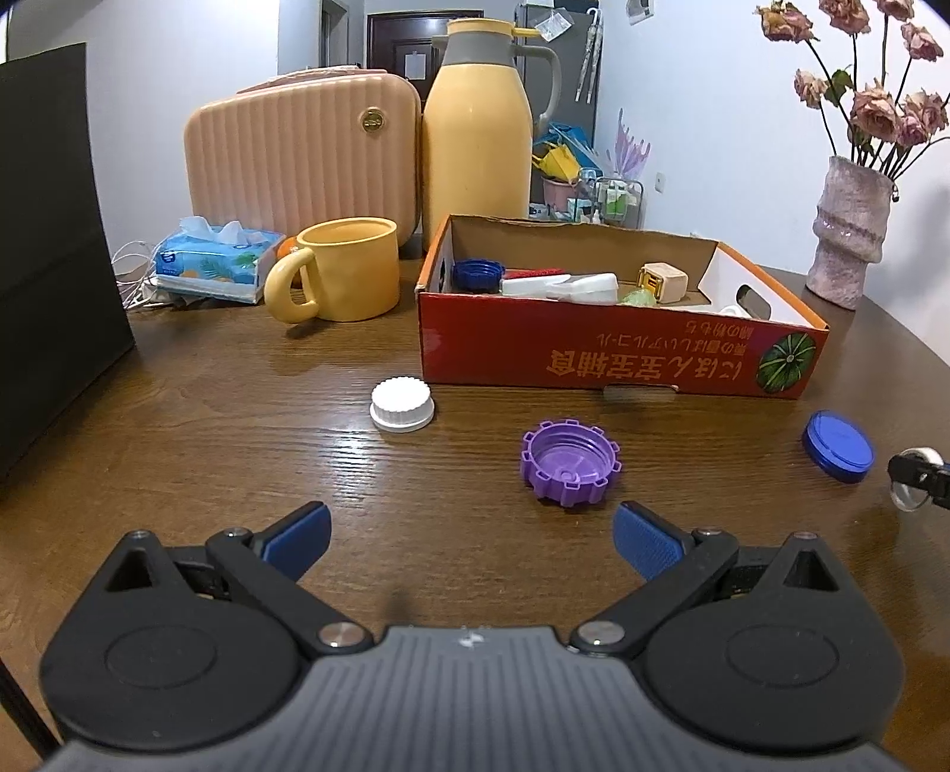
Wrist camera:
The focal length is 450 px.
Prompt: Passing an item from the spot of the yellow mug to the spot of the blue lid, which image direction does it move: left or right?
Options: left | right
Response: right

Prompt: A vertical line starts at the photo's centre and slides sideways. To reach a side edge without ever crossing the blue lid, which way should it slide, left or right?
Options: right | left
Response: left

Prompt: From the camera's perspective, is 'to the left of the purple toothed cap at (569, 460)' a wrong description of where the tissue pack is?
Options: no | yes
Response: no

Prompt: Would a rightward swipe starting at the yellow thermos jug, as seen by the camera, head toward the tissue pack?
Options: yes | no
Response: no

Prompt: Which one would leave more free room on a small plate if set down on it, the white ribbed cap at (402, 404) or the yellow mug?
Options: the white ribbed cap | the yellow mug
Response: the white ribbed cap

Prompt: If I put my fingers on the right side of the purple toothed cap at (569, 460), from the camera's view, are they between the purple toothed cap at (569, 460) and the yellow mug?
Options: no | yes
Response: no

